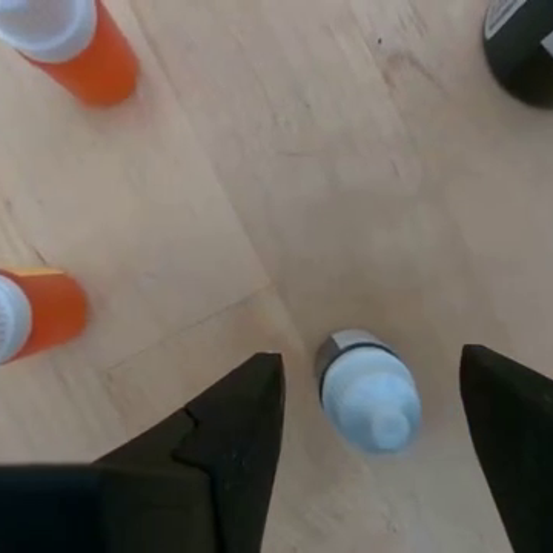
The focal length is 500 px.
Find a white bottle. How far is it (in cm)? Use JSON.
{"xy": [370, 398], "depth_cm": 7.9}
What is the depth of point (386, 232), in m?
0.120
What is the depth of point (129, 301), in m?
0.116
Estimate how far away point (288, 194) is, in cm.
11.8
